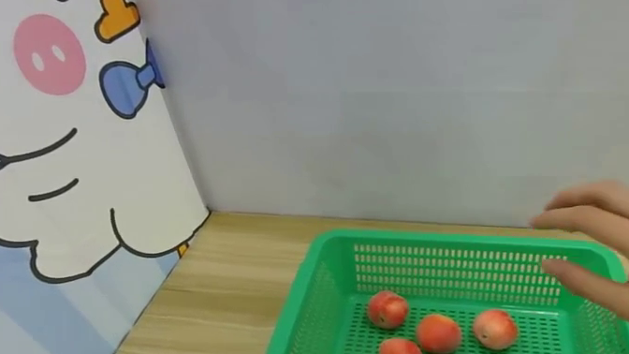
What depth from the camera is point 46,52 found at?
1.723 ft

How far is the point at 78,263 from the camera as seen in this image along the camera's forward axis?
557 millimetres

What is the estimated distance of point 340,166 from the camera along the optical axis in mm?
738

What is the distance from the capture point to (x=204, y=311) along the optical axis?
0.633 metres

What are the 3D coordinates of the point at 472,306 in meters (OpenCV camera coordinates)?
(0.200, 0.181, 0.576)

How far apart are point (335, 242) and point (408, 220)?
0.732 feet

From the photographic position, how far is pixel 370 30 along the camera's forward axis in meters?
0.603

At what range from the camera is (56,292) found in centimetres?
53.6

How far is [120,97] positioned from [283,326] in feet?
1.221

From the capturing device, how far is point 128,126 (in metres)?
0.639

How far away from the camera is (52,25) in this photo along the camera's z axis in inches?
21.11

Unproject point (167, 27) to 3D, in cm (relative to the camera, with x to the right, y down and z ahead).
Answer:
(-19.0, -21.5, 66.5)

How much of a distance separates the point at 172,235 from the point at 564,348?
55.2 cm

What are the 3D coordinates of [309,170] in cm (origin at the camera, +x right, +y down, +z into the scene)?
(-0.7, -1.1, 75.6)

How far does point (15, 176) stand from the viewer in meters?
0.489
